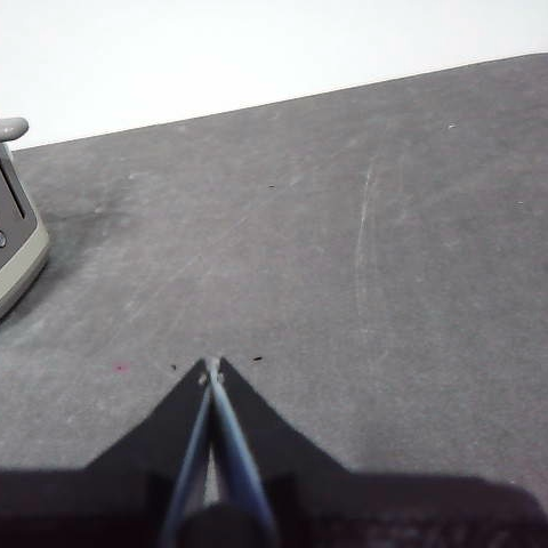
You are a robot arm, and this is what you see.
### In gripper coordinates, how is the lever at (5, 128) offset from the fingertips? No need to be exact.
left 0.15 m, up 0.04 m, forward 0.27 m

